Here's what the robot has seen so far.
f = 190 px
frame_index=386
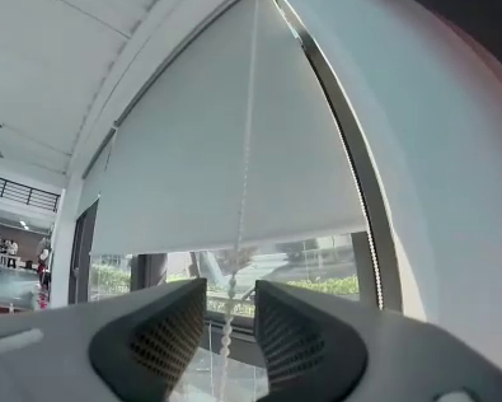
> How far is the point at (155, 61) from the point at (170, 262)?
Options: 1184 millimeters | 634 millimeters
1184 millimeters
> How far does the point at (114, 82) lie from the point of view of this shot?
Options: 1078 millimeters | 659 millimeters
1078 millimeters
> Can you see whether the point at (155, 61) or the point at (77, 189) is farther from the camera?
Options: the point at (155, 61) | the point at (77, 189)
the point at (77, 189)
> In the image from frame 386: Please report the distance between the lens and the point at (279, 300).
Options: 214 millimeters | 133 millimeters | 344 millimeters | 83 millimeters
83 millimeters
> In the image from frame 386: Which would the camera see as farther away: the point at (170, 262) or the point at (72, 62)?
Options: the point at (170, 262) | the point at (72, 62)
the point at (72, 62)
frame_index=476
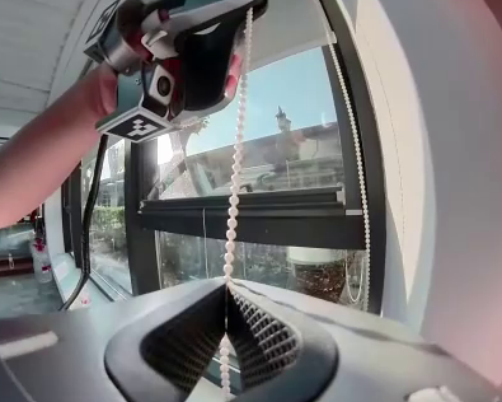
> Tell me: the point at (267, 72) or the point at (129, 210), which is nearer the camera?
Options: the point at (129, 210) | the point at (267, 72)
the point at (267, 72)
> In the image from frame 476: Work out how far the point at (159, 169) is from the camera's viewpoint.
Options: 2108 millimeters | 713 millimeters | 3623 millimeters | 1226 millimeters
713 millimeters
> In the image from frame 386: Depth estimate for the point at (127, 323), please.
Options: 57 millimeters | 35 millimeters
57 millimeters
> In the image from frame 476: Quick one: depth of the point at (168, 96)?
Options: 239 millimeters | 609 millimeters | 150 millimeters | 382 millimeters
150 millimeters
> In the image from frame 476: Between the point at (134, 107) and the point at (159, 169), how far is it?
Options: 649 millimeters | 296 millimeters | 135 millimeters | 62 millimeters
649 millimeters
